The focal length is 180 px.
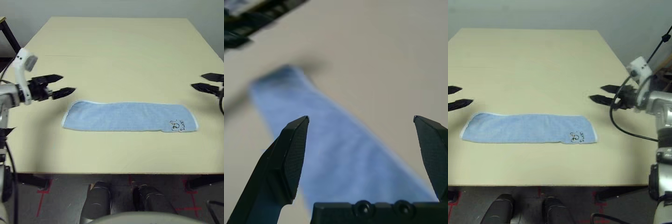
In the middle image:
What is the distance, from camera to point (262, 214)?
7.4cm

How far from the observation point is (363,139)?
0.285 m

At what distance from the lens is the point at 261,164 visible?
8.5cm

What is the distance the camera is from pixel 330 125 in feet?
1.039

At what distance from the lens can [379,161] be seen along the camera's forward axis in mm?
257

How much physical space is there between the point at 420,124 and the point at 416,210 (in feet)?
0.215

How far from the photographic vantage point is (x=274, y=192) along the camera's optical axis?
3.40 inches

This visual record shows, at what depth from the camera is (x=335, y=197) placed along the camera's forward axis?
0.804 ft

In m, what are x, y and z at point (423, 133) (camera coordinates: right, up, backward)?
(0.053, -0.013, -0.108)

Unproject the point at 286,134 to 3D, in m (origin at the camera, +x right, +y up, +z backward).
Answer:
(-0.027, -0.012, -0.101)

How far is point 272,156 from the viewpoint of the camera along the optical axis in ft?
0.287

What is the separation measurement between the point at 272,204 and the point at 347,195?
17.8cm

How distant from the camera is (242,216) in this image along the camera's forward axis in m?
0.066

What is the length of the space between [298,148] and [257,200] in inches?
1.60

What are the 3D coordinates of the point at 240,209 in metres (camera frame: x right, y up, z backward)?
(-0.034, -0.035, -0.066)
